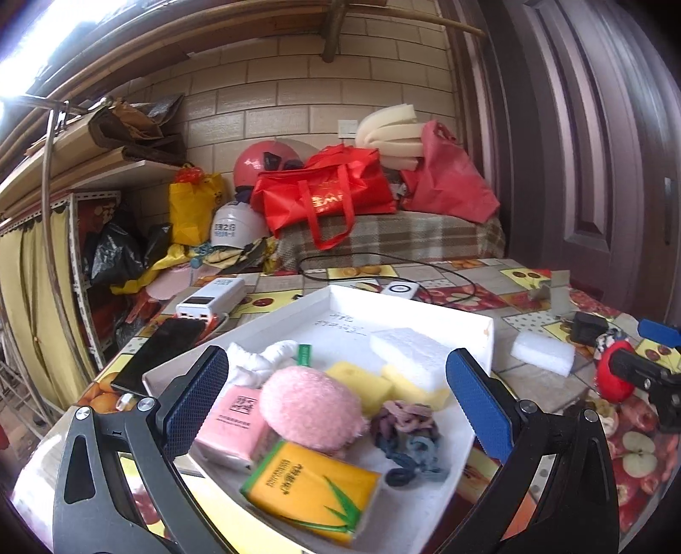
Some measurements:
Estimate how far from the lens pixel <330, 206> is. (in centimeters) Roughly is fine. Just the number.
68
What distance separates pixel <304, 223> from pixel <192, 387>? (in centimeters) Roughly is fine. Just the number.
67
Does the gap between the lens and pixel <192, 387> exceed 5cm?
yes
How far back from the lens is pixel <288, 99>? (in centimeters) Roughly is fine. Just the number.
89
